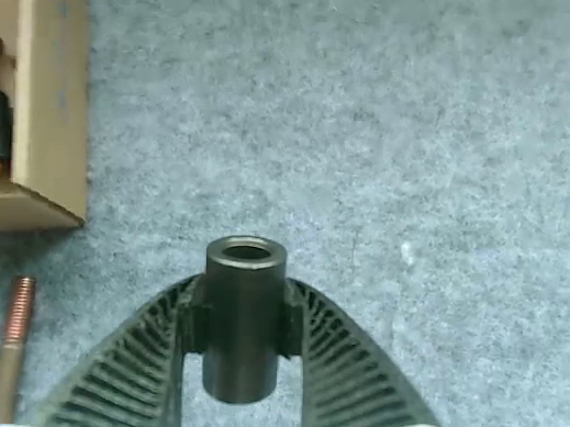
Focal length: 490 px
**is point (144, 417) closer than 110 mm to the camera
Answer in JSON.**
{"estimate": true}

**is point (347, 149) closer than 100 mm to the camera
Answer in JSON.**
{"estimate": false}

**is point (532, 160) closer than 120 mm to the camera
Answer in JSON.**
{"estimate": false}

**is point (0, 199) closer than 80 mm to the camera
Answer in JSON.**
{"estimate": false}

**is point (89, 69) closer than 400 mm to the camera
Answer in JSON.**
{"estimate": true}

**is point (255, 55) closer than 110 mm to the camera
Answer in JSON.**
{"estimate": false}

